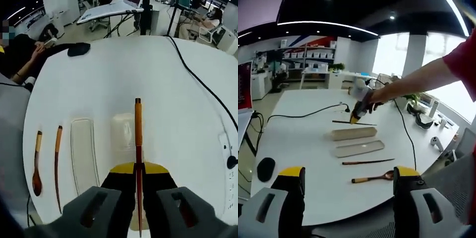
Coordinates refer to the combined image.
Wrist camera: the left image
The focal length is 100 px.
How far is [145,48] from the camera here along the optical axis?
0.294 m

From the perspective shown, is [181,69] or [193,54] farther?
[193,54]

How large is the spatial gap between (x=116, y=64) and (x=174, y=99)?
0.608 ft

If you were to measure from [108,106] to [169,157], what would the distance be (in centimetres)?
16.5

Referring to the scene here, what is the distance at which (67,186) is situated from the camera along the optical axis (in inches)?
6.96

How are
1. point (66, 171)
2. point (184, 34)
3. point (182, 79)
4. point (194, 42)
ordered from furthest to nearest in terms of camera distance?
point (184, 34)
point (194, 42)
point (182, 79)
point (66, 171)

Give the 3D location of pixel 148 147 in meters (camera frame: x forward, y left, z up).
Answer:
(0.189, -0.054, -0.055)

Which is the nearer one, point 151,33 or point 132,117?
point 132,117

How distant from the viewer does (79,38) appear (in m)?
1.859

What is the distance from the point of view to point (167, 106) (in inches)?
8.37

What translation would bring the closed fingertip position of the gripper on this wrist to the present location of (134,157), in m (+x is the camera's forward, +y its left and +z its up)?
(0.055, 0.006, -0.019)

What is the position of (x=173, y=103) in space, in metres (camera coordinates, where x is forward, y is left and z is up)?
(0.213, -0.124, 0.036)

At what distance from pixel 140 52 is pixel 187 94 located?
0.201 m

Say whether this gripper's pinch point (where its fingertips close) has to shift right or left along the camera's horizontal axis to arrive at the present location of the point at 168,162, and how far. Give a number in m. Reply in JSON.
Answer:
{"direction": "right", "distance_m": 0.059}

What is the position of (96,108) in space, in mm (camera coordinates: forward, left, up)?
(229, 49, 22)

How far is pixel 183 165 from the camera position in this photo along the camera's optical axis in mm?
165

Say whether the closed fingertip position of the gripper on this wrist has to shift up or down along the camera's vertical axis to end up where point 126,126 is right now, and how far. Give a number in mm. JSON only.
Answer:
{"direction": "up", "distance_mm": 38}

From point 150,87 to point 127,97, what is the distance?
0.201 feet

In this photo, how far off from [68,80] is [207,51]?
1.981 ft

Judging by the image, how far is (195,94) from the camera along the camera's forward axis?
21.6 cm

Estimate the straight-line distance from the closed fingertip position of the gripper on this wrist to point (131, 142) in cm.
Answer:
6.5

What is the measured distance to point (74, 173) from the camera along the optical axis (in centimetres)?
18.6

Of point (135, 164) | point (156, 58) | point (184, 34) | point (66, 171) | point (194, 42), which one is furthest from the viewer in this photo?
point (184, 34)

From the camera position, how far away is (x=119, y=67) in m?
0.268

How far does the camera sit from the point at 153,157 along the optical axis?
181 millimetres

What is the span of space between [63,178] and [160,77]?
34.0 centimetres

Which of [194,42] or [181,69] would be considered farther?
[194,42]
